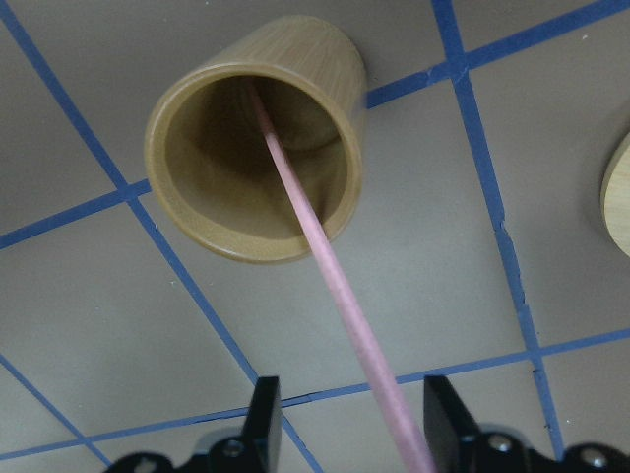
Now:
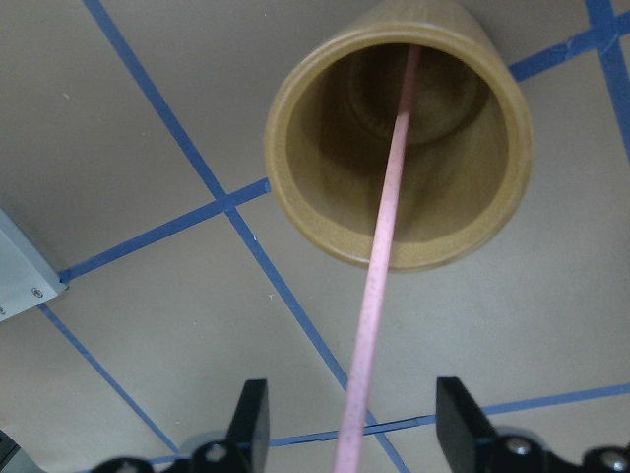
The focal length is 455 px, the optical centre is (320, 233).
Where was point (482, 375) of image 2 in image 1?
hidden
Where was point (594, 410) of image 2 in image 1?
[456, 383]
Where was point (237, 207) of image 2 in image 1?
[139, 197]
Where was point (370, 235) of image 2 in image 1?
[245, 231]
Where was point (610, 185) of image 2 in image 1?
[464, 193]
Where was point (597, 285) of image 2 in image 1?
[455, 276]
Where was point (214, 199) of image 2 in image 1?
[115, 188]
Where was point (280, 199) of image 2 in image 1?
[159, 198]
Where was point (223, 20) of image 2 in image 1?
[125, 20]
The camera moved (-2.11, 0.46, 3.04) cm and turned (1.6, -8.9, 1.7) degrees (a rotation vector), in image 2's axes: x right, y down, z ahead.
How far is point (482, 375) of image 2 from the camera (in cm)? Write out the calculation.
Same point in image 1: hidden, so can't triangulate
Estimated depth ≈ 33.7 cm
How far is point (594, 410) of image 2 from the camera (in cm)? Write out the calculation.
Same point in image 1: (456, 383)
Lens distortion: small
With the camera's turn undone = (456, 383) rotated by (-1.6, 8.9, -1.7) degrees = (544, 402)
Shift in x = 544 - 594 = -50 px
Pixels from centre = 544 - 320 = 224 px
Depth = (focal length * move right - pixels from centre * move ahead) / shift = (455 * (-2.11) - 224 * 3.04) / (-50) = (-960.05 - 680.96) / (-50) = -1641.01 / (-50) = 32.8 cm
